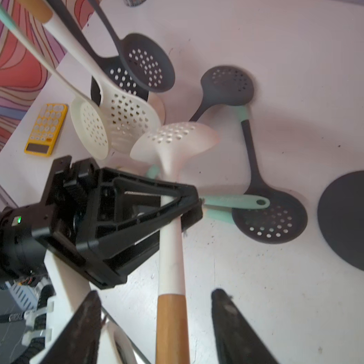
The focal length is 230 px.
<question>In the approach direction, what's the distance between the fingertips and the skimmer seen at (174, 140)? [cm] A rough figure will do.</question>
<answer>14 centimeters more.</answer>
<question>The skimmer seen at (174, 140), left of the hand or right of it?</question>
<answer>Right, as far as I can tell.</answer>
